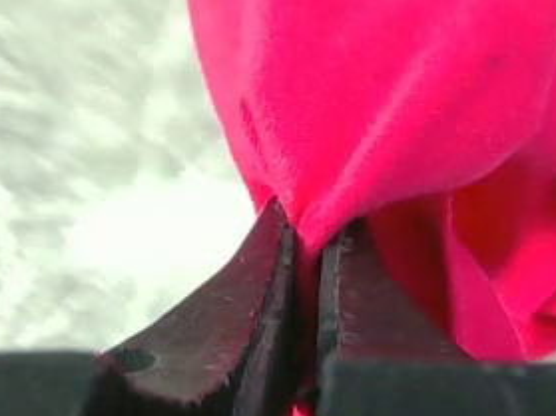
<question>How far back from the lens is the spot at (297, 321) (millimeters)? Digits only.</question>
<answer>89</answer>
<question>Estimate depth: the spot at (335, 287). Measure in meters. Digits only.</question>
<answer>0.099</answer>
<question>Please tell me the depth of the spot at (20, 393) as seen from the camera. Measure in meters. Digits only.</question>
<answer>0.035</answer>
